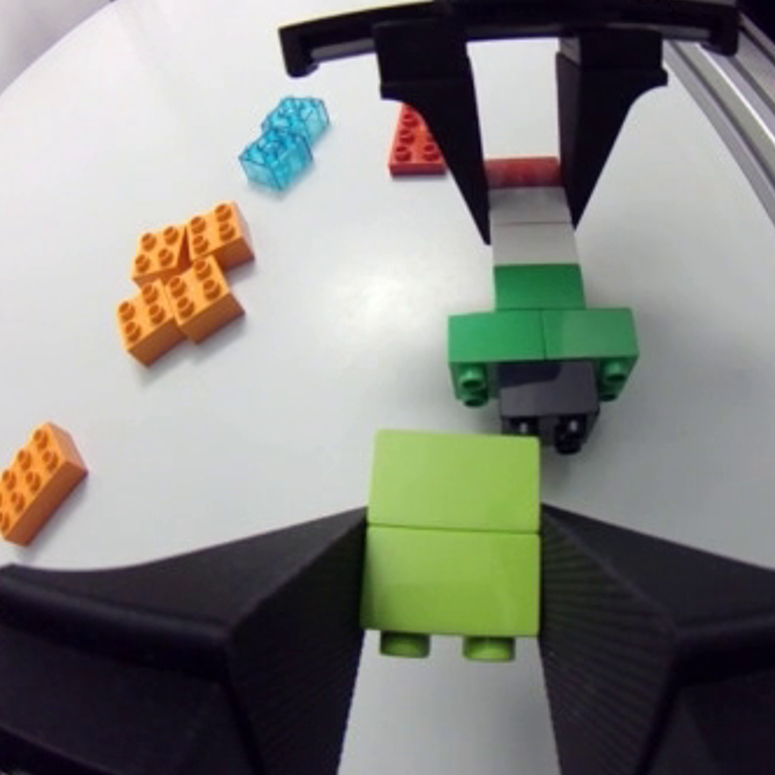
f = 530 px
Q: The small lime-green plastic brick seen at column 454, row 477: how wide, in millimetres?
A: Around 18 mm
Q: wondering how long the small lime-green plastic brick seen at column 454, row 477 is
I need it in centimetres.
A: Around 3.2 cm
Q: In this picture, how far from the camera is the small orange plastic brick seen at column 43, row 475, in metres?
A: Around 0.205 m
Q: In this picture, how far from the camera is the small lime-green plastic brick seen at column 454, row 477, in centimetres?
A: Around 10.0 cm
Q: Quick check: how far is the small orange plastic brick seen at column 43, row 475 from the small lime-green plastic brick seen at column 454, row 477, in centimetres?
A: Around 23.0 cm
